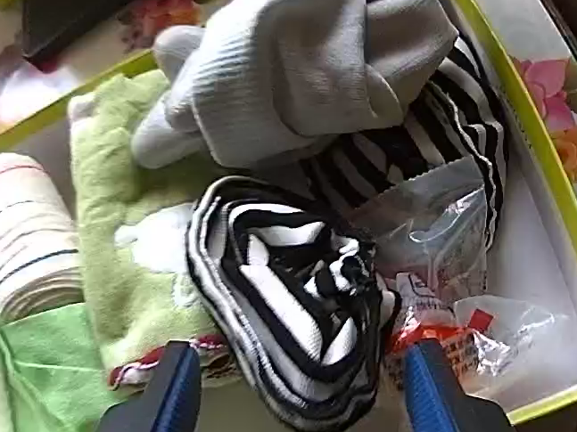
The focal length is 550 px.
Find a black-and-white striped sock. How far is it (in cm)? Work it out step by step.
Pixel: (292, 295)
Edges: (224, 336), (373, 255)
Size in the image = sqrt((373 - 224)^2 + (336 - 255)^2) = 170 px
Real size: about 4.1 cm
Depth = focal length * real size / size in the image = 550 * 4.1 / 170 = 13.3 cm
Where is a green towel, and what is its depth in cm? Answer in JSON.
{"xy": [129, 249], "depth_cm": 16.3}
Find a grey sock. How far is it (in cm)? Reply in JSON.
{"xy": [300, 52], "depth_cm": 14.3}
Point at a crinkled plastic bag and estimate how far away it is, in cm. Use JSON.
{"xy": [443, 249], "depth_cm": 14.3}
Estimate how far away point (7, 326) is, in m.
0.16
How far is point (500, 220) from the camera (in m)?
0.16
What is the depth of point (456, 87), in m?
0.16
